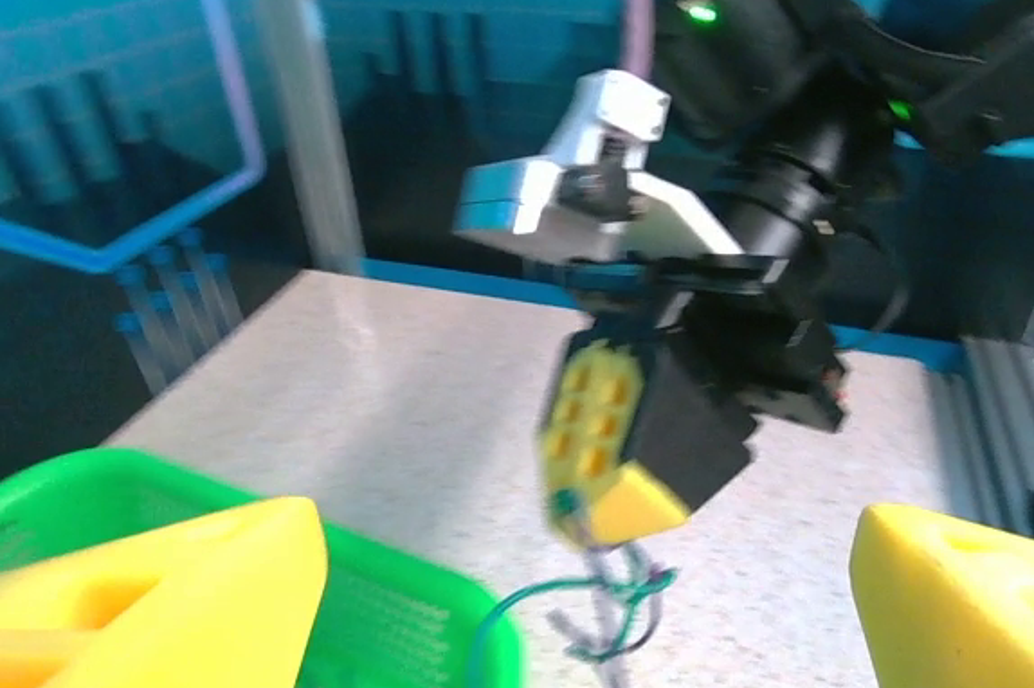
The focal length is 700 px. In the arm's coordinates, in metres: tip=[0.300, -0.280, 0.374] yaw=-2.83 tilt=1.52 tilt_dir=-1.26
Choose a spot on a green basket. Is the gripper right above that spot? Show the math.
Green basket: pixel (399, 620)
Where the gripper would land: below the image
Gap right in the image ≈ -0.115 m
Gap up in the image ≈ 0.184 m
Image right, in the arm's axes = (cos(yaw), sin(yaw)) = (cos(-2.83), sin(-2.83)) = (-0.952, -0.307)
Image up, in the arm's axes = (-sin(yaw), cos(yaw)) = (0.307, -0.952)
Move = gap right × image right + gap up × image up = -0.115 × (-0.952, -0.307) + 0.184 × (0.307, -0.952) = (0.166, -0.140) m
Goal = tip + move = (0.300, -0.280) + (0.166, -0.140) = (0.466, -0.420) m
Length of the move = √(0.166² + (-0.140)²) = 0.217 m
Lined up (within 0.02 m)? 0.217 ≥ 0.02, so no
